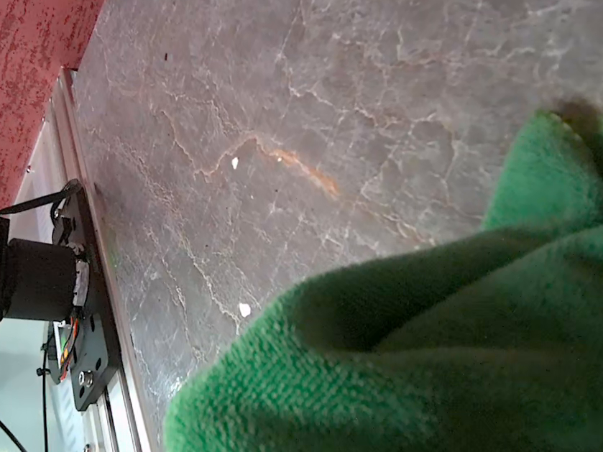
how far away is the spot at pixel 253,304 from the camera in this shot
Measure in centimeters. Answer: roughly 24.7 cm
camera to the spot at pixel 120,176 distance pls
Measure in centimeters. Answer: roughly 39.4 cm
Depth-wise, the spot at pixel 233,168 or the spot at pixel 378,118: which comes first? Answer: the spot at pixel 378,118
